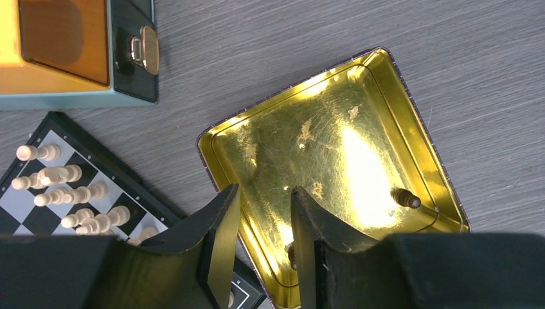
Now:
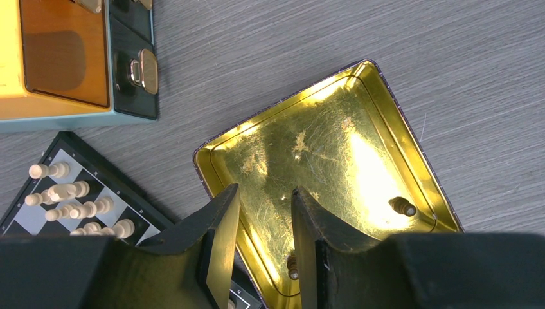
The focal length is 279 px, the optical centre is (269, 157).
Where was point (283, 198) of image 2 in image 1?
[285, 188]
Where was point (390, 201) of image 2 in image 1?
[392, 193]
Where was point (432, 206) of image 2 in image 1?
[434, 199]
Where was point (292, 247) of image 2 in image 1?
[292, 239]
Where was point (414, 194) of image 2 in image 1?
[417, 186]
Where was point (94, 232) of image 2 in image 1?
[87, 220]
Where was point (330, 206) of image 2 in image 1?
[334, 197]
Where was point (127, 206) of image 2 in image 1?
[123, 193]
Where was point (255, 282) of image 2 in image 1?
[257, 271]
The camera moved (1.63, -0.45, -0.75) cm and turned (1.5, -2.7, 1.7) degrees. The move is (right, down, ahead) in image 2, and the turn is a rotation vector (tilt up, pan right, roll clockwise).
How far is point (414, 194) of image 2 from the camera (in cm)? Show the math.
Same point in image 1: (417, 186)
Lens distortion: small
Corrected for the turn = (417, 186) rotated by (-1.5, 2.7, -1.7) degrees = (436, 190)
Disparity in x = 436 − 414 = 22 px
Pixels from centre = 436 − 269 = 167 px
Depth = (focal length × move right − pixels from centre × move ahead) / disparity = (279 × 1.63 − 167 × (-0.75)) / 22 = (454.77 − (-125.25)) / 22 = 580.02 / 22 = 26.4 cm
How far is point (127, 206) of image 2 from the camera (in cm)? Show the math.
Same point in image 1: (123, 193)
Lens distortion: small
Corrected for the turn = (123, 193) rotated by (-1.5, 2.7, -1.7) degrees = (140, 204)
Disparity in x = 140 − 127 = 13 px
Pixels from centre = 140 − 269 = -129 px
Depth = (focal length × move right − pixels from centre × move ahead) / disparity = (279 × 1.63 − (-129) × (-0.75)) / 13 = (454.77 − 96.75) / 13 = 358.02 / 13 = 27.5 cm
